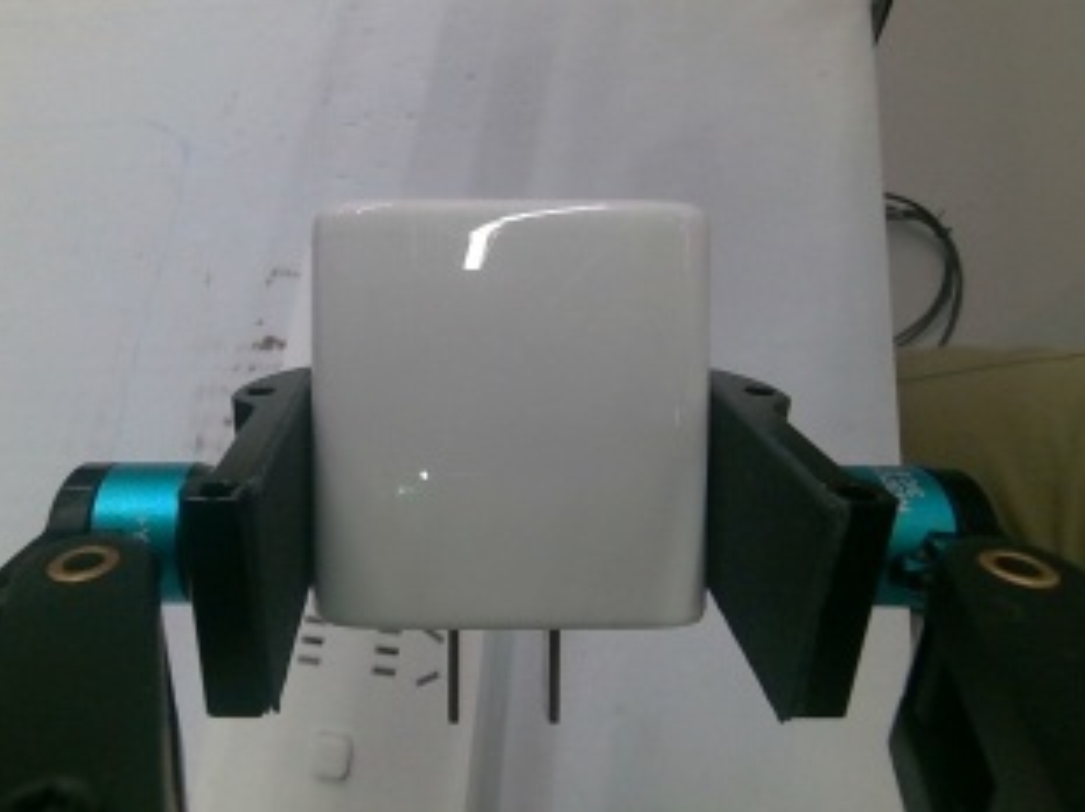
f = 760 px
Question: With a depth crop keeping only points closer than some threshold, which of the power strip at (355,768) or the glossy white square plug-in charger could be kept while the other is removed?
[1] the glossy white square plug-in charger
[2] the power strip
Answer: 1

Question: Suppose two grippers wait at opposite side edges of the image. Which one, right or left, has the longer reach to the power strip?
[1] left
[2] right
Answer: 2

